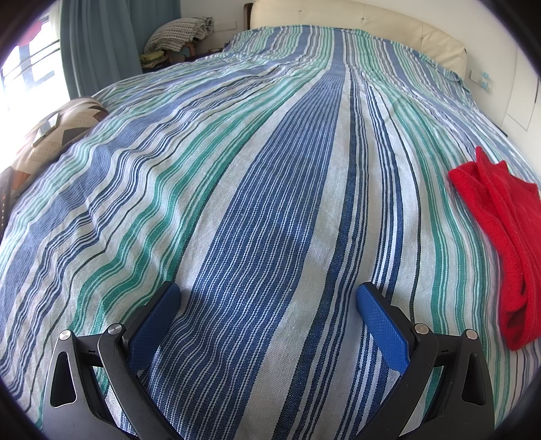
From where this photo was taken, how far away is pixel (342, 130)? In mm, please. That's 177 mm.
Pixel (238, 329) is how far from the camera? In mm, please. The camera is 80 mm from pixel (238, 329).
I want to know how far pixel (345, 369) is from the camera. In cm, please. It's roughly 7 cm from the lens.
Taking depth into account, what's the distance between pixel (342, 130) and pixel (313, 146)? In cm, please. Roughly 5 cm in a straight line.
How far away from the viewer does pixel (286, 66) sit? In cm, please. The camera is 46 cm from pixel (286, 66).
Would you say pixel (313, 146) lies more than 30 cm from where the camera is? no
